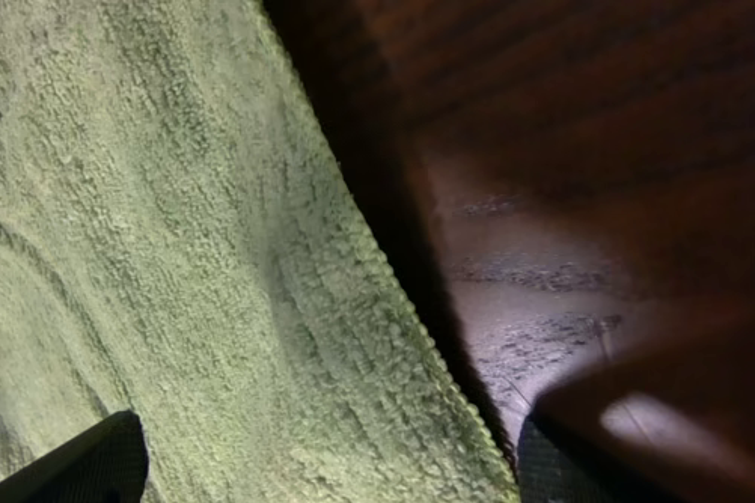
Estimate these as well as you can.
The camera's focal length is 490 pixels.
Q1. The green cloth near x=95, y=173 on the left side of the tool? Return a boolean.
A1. true

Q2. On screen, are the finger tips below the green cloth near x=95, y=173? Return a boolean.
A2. true

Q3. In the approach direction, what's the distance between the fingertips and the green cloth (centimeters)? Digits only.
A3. 7.3

